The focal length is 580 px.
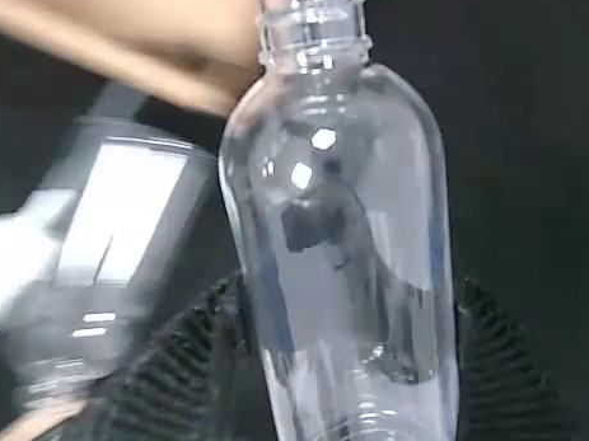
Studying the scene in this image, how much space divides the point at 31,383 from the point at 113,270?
59mm

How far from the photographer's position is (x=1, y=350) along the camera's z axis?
0.790ft

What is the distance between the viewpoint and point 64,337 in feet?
0.790

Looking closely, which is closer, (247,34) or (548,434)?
(548,434)

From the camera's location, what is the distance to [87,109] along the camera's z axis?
22.7 centimetres

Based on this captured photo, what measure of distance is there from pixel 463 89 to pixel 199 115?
10.8 cm

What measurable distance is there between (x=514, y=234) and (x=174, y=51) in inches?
6.29

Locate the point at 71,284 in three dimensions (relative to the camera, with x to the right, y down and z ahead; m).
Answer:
(-0.089, 0.025, 0.237)

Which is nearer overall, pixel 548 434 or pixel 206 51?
pixel 548 434

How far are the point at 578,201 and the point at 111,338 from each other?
208 mm

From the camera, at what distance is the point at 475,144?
240 millimetres

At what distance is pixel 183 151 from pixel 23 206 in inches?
2.55

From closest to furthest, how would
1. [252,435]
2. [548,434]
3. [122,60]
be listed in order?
[548,434], [122,60], [252,435]

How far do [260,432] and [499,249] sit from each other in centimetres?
13.2

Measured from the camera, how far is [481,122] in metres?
0.238

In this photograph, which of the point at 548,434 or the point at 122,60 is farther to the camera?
the point at 122,60

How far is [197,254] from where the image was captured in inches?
9.43

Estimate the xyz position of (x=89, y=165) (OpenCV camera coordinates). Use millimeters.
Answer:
(-79, -21, 231)

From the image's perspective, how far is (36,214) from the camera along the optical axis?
23.2cm

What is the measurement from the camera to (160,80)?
0.209 metres

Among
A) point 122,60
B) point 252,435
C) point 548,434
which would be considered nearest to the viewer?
point 548,434

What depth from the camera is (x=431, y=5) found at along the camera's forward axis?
0.752 feet

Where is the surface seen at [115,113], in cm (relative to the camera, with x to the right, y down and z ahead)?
(-6.9, -4.1, 22.8)
